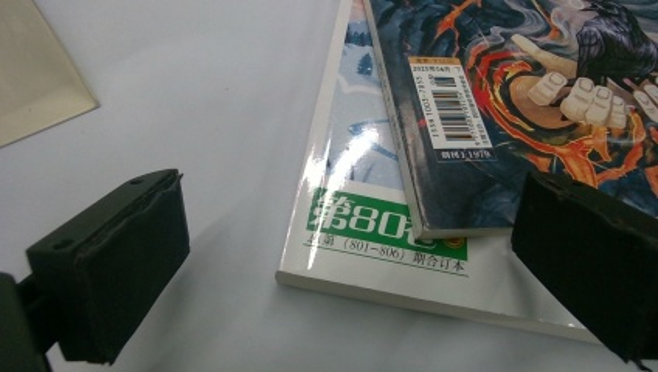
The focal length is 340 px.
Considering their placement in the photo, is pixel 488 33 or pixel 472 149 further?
pixel 488 33

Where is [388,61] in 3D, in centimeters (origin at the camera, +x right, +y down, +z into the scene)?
(2.2, -4.4, 12.0)

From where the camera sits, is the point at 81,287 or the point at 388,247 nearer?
the point at 81,287

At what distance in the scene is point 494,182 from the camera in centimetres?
10.0

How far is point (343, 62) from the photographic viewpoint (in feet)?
0.416

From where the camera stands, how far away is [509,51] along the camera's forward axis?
0.422 feet

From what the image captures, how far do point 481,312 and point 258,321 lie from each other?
6.3 cm

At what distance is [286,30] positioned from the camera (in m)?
0.155

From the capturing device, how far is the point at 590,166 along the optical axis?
107 mm

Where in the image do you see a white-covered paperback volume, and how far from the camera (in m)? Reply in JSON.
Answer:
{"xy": [371, 233], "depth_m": 0.096}

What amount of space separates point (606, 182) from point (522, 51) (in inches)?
2.27

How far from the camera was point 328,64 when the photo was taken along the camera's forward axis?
12.6 centimetres

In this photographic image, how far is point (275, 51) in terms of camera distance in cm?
14.8

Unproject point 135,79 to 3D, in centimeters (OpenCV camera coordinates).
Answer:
(-7.6, -4.2, 13.3)

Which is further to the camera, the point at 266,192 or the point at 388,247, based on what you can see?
the point at 266,192

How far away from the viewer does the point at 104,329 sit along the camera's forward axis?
2.23 inches

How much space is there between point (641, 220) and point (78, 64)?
181mm

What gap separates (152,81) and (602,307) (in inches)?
6.10
